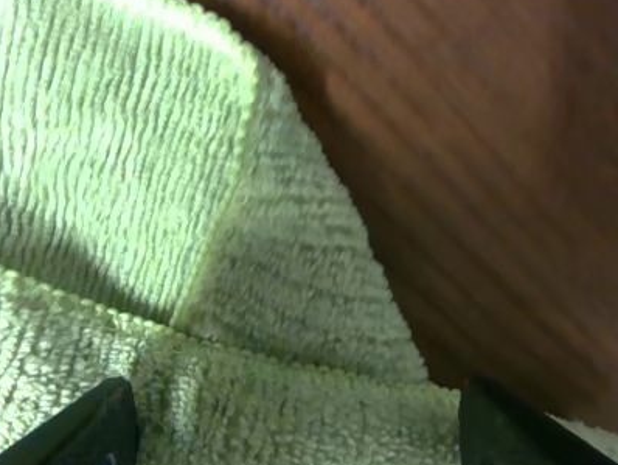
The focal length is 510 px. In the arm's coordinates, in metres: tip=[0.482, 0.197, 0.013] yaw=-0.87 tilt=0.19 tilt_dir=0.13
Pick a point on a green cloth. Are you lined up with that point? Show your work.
Green cloth: at (83, 224)
Spot straight below the gripper: (287, 400)
Error right in the picture ≈ -0.038 m
Error up in the picture ≈ 0.034 m
Picture right, in the arm's axes = (cos(yaw), sin(yaw)) = (cos(-0.87), sin(-0.87)) = (0.645, -0.764)
Picture up, in the arm's axes = (-sin(yaw), cos(yaw)) = (0.764, 0.645)
Move = error right * picture right + error up * picture up = -0.038 * (0.645, -0.764) + 0.034 * (0.764, 0.645) = (0.001, 0.051) m
Goal = tip + move = (0.482, 0.197) + (0.001, 0.051) = (0.483, 0.248) m
Length of the move = sqrt(0.001^2 + 0.051^2) = 0.051 m
Lined up (within 0.02 m)? 0.051 >= 0.02, so no
